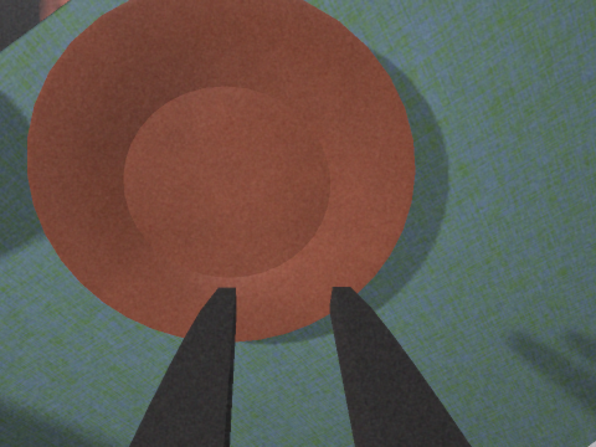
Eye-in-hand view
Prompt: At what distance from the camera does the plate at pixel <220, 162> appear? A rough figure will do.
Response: ~23 cm

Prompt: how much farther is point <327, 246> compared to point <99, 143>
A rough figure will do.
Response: ~5 cm

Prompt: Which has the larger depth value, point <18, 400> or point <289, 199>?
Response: Point <18, 400>

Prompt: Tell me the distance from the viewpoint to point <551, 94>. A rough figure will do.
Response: ~24 cm

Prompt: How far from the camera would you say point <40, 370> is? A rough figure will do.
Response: ~29 cm

